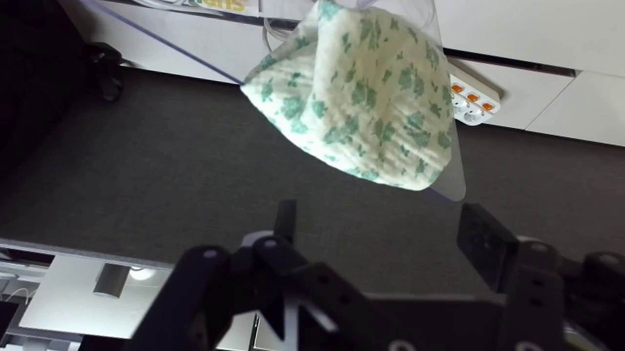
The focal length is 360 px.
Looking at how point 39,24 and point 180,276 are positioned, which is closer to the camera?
point 180,276

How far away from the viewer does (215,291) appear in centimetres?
10.0

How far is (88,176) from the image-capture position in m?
0.673

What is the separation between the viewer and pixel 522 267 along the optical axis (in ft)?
0.332

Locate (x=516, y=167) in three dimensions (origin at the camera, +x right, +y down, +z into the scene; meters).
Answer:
(0.426, -0.020, 0.756)

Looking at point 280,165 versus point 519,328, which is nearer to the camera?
point 519,328

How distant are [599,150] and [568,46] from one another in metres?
0.319

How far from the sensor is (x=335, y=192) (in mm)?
698

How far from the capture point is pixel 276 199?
0.682 meters

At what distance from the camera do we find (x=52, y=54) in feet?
2.174

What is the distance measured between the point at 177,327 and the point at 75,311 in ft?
3.455

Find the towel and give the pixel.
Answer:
(375,107)

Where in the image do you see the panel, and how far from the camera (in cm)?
(454,181), 31.0 cm

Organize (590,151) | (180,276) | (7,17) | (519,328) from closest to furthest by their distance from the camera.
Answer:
(519,328)
(180,276)
(7,17)
(590,151)

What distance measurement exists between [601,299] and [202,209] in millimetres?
624

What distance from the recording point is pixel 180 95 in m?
0.780

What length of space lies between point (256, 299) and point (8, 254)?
4.451m

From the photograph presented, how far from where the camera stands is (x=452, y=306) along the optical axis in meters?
0.094

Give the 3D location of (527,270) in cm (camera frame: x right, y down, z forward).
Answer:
(5.9, 2.6, 9.9)
